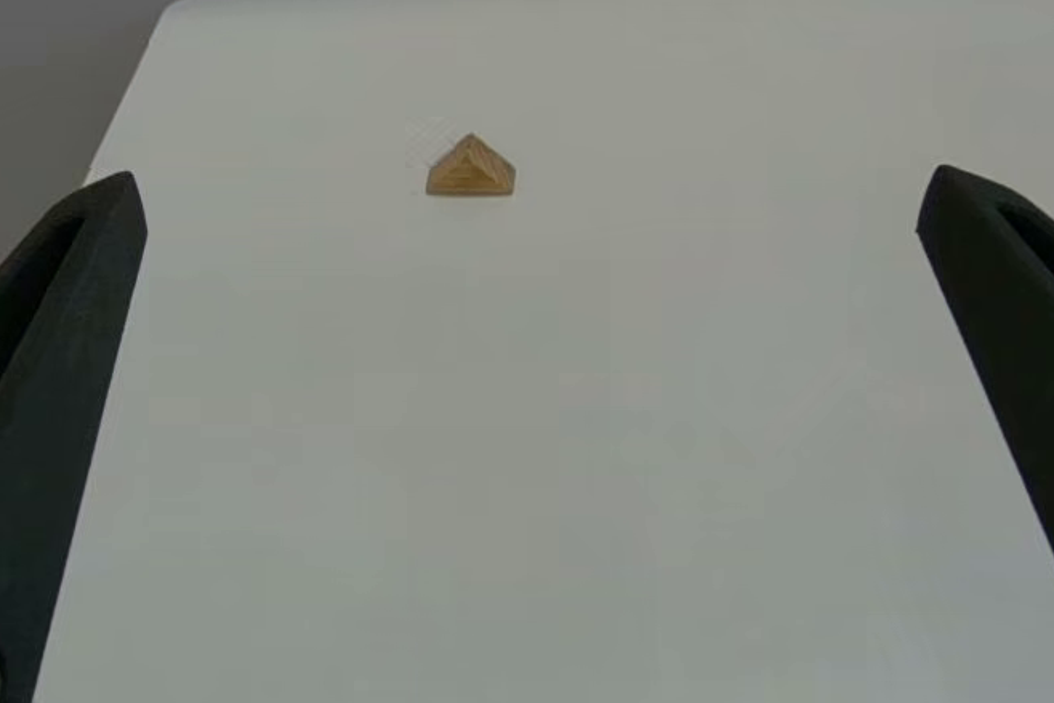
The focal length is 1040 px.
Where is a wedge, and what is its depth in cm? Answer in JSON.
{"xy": [471, 168], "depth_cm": 56.3}
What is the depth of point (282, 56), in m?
0.683
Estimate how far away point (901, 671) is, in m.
0.359
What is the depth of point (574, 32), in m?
0.690
